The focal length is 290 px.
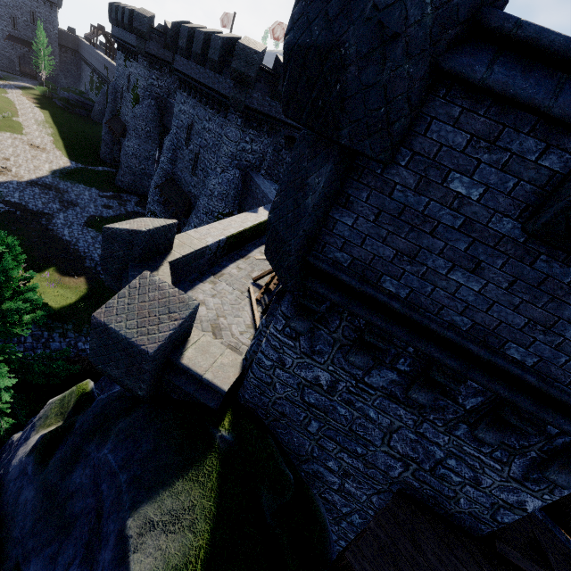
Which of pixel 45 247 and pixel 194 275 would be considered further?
pixel 45 247

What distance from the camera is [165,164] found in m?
25.4

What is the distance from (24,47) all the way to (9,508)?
3363 inches

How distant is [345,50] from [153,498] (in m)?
6.50

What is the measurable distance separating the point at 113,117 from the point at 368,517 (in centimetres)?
4618

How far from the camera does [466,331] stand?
3.19 m

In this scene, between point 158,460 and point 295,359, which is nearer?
point 295,359

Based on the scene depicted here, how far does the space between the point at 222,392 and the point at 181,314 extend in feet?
5.48

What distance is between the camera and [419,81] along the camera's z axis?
7.93ft

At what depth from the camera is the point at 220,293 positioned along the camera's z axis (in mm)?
9602

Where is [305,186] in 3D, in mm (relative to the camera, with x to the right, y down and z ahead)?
(224, -1112, 3191)

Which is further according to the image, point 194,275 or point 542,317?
point 194,275

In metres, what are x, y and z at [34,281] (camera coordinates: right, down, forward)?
(-16.07, -0.26, 18.27)

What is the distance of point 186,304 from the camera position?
5.57 meters

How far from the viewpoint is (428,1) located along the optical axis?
207 cm

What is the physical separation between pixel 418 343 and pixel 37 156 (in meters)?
43.9

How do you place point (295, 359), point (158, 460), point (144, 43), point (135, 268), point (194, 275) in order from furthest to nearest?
point (144, 43), point (194, 275), point (135, 268), point (158, 460), point (295, 359)

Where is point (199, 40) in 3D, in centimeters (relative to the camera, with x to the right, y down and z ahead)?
(-559, -1591, 1855)

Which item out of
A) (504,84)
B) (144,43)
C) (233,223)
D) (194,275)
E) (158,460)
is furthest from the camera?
(144,43)

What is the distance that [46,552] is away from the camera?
5.43 meters

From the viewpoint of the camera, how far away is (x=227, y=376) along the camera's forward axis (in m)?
5.70

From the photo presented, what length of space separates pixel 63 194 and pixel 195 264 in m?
28.0

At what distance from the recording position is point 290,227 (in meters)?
3.40
